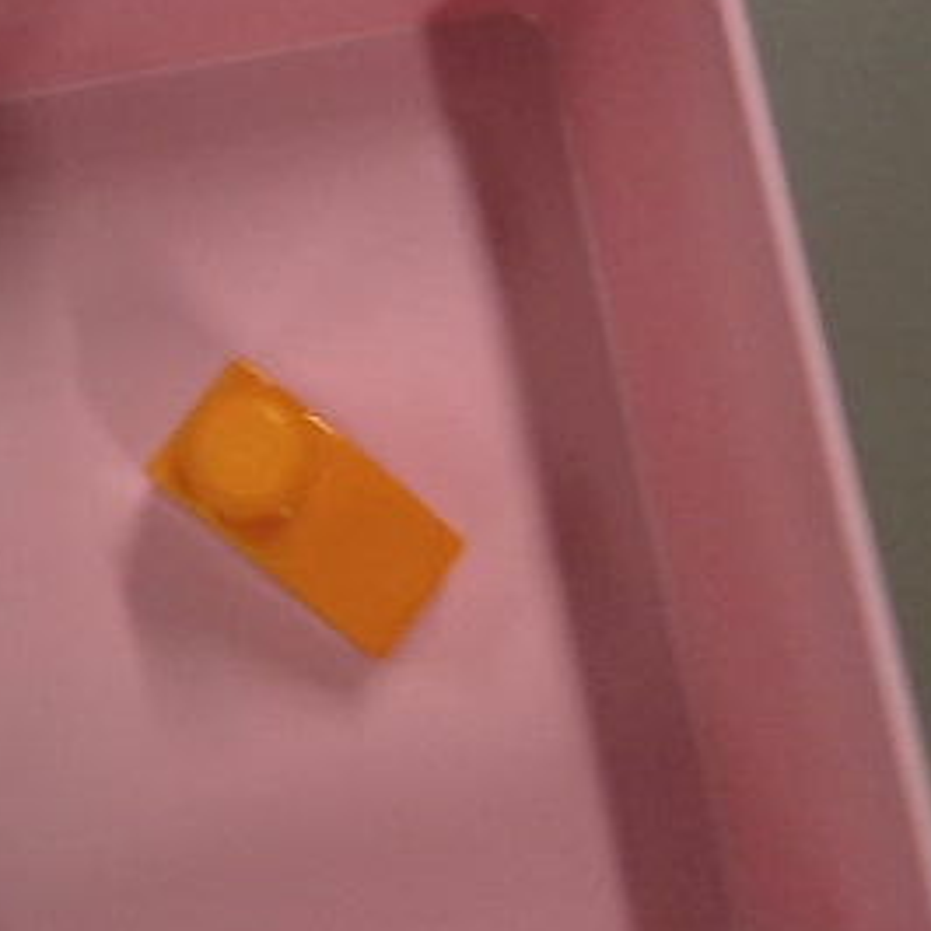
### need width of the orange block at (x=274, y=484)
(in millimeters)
30 millimeters

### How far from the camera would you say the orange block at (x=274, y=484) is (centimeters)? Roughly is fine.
31 centimeters

